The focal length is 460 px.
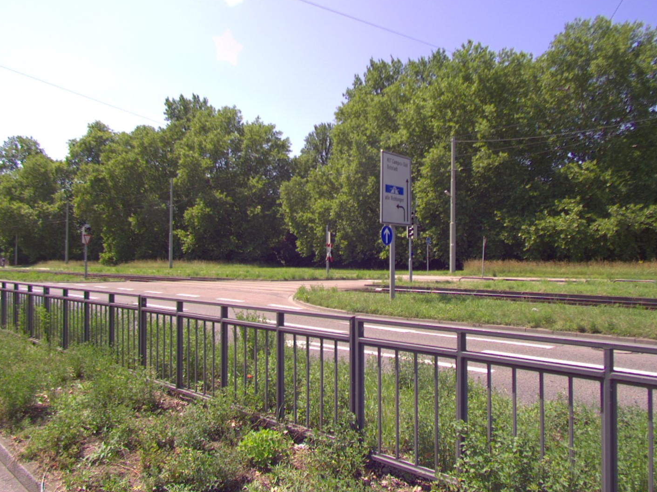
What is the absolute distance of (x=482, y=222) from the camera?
42.2m

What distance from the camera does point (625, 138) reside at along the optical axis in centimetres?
4145

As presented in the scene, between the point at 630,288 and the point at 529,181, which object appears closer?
the point at 630,288

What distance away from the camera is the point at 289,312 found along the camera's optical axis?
1399 cm

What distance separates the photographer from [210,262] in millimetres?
64525

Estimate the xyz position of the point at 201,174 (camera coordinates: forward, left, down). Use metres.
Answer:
(68.22, 18.67, -10.18)

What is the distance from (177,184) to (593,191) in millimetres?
51835

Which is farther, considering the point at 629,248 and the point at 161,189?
the point at 161,189

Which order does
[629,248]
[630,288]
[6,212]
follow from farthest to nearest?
[6,212]
[629,248]
[630,288]

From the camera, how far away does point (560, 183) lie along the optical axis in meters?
43.3

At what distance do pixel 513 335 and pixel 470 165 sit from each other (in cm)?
3533

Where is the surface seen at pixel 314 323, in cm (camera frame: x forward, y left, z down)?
(1128, 34, 184)

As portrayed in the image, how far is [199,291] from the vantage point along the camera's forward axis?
72.6 ft

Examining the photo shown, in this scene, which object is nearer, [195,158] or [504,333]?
[504,333]

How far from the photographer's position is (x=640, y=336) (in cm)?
893

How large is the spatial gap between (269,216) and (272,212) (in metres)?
0.83

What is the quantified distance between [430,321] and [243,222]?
55131mm

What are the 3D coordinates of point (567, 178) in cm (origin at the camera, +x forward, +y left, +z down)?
(4237, -2170, -596)

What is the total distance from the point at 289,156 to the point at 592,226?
50982 mm

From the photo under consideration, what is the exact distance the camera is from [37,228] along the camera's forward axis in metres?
78.3

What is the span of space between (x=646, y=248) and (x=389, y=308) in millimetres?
34413

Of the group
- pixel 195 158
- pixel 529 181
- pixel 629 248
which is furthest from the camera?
pixel 195 158

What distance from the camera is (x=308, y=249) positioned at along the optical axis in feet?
178
